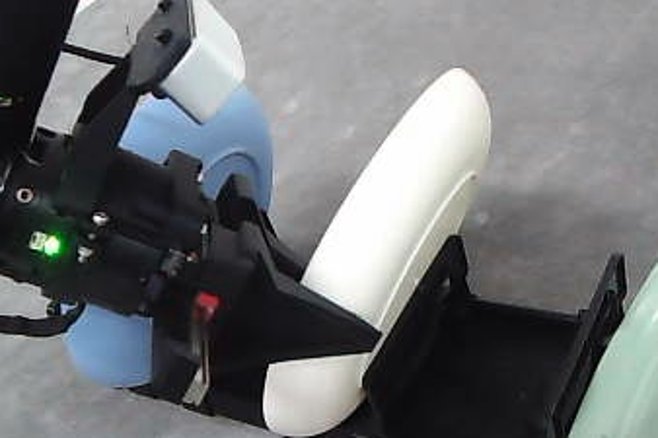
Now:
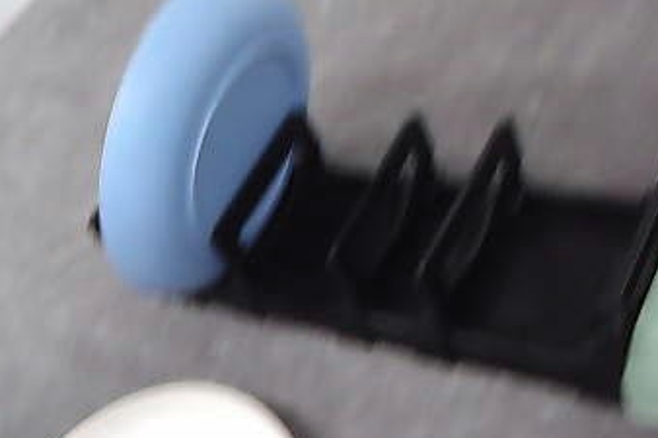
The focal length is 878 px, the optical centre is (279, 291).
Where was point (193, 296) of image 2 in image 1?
[143, 387]
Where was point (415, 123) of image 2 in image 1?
hidden
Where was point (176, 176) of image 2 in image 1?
hidden
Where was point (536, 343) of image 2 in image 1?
out of view
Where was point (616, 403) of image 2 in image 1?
out of view
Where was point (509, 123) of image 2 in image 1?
[453, 239]
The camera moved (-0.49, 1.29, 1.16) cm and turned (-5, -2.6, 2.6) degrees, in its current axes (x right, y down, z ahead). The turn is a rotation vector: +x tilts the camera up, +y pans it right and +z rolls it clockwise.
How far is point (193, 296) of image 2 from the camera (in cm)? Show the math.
Match in image 1: (143, 387)
Lens distortion: small
With the camera's turn undone = (143, 387) rotated by (5, 2.6, -2.6) degrees = (187, 315)
Disparity in y = 315 - 296 = 19 px
Pixels from centre = 315 - 291 = 24 px
Depth = (focal length × move down - pixels from centre × move ahead) / disparity = (878 × 1.29 - 24 × 1.16) / 19 = (1132.62 - 27.84) / 19 = 1104.78 / 19 = 58.1 cm
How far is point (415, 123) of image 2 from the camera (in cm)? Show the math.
Match in image 1: hidden, so can't triangulate
Depth ≈ 48.4 cm
